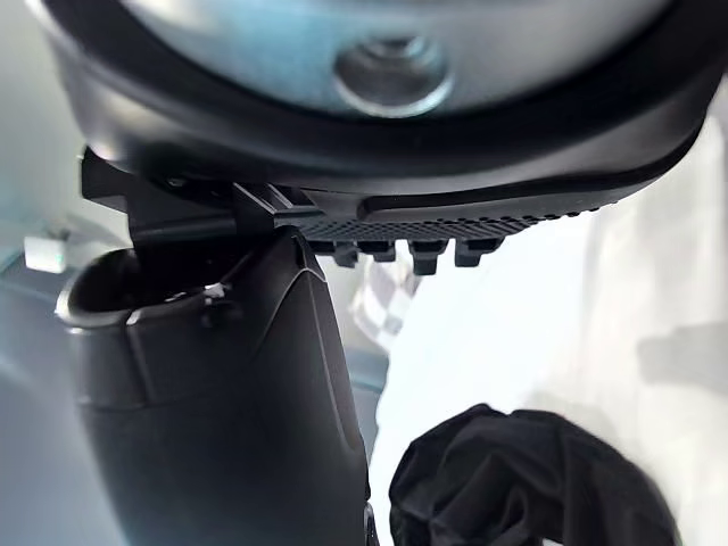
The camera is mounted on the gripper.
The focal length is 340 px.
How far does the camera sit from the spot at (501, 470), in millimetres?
I'd say 221 millimetres.
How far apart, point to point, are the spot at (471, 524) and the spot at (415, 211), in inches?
Roughly 9.9 inches.
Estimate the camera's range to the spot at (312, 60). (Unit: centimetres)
Approximately 4.3 centimetres.
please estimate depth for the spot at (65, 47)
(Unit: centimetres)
Looks like 4.3 centimetres.
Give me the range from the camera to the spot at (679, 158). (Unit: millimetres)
Close to 63 millimetres.
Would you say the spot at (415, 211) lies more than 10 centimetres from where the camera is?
No.
